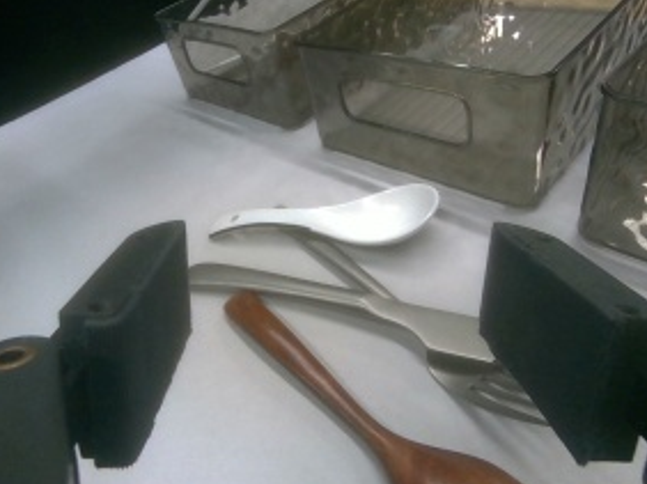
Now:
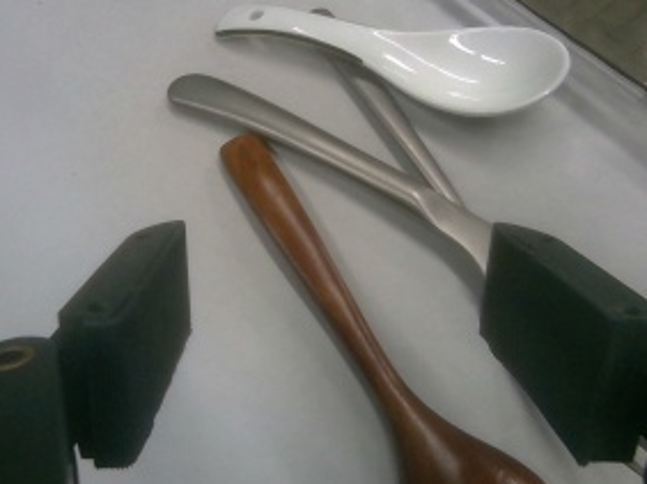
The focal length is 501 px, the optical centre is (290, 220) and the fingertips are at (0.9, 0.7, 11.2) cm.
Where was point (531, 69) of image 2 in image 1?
[418, 206]
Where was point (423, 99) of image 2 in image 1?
[355, 241]
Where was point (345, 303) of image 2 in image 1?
[329, 385]
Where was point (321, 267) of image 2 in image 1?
[307, 366]
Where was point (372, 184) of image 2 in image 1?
[331, 301]
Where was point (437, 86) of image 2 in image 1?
[362, 231]
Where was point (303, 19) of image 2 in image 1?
[267, 213]
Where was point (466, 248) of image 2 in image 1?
[406, 325]
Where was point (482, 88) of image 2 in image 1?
[392, 225]
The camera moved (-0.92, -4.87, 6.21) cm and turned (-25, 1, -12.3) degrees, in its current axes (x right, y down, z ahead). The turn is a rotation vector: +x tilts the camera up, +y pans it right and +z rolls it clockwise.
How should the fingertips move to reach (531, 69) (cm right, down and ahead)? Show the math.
In image 1: (418, 206)
Lens distortion: small
Corrected for the turn = (418, 206) rotated by (25, -1, 12.3) degrees = (447, 3)
Disparity in x = 447 − 531 = -84 px
Pixels from centre = 447 − 290 = 157 px
Depth = (focal length × move right − pixels from centre × move ahead) ÷ disparity = (501 × (-0.92) − 157 × 6.21) ÷ (-84) = (-460.92 − 974.97) ÷ (-84) = -1435.89 ÷ (-84) = 17.1 cm
Right of the camera = (x − centre x) × depth ÷ focal length = (531 − 290) × 17.1 ÷ 501 = 8.2 cm
Down from the camera = (y − centre y) × depth ÷ focal length = (69 − 220) × 17.1 ÷ 501 = -5.2 cm
From the fingertips = (right, down, depth) − fingertips = (8.2, -5.2, 17.1) − (0.9, 0.7, 11.2) = (7.3, -5.9, 5.9) cm
Is that point where the fingertips would close? no
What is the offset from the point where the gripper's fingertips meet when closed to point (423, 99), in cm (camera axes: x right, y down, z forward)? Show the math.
In image 1: (355, 241)
Lens distortion: small
Corrected for the turn = (355, 241) rotated by (25, -1, 12.3) degrees = (369, 28)
Disparity in y = 28 − 99 = -71 px
Pixels from centre = 28 − 220 = -192 px
Depth = (focal length × move down − pixels from centre × move ahead) ÷ disparity = (501 × (-4.87) − (-192) × 6.21) ÷ (-71) = (-2439.87 − (-1192.32)) ÷ (-71) = -1247.55 ÷ (-71) = 17.6 cm
Right of the camera = (x − centre x) × depth ÷ focal length = (423 − 290) × 17.6 ÷ 501 = 4.7 cm
Down from the camera = (y − centre y) × depth ÷ focal length = (99 − 220) × 17.6 ÷ 501 = -4.3 cm
From the fingertips = (right, down, depth) − fingertips = (4.7, -4.3, 17.6) − (0.9, 0.7, 11.2) = (3.8, -5.0, 6.4) cm
Is that point where the fingertips would close? no
